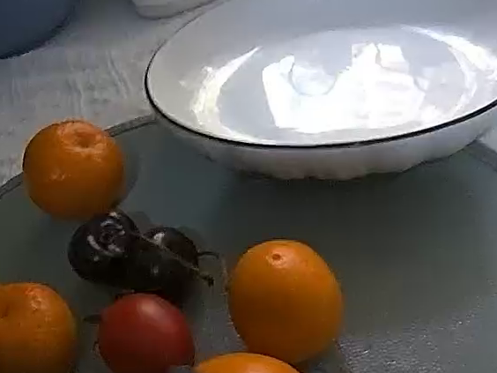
1. In a mirror-image copy of this picture, where would the orange @ (284, 292) be relative to the red tomato @ (141, 336): left or right? Return JSON.
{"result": "left"}
2. Where should a text box go to avoid covering the white plate @ (367, 69), right or left? Return JSON.
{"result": "left"}
3. If you extend the line from the orange @ (284, 292) through the red tomato @ (141, 336) beyond the red tomato @ (141, 336), does it keep heading left or right horizontally? Return JSON.
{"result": "left"}
4. Which side edge of the image, left or right, would the white plate @ (367, 69) reach first if pushed sideways along the shortest route out? Return JSON.
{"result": "right"}
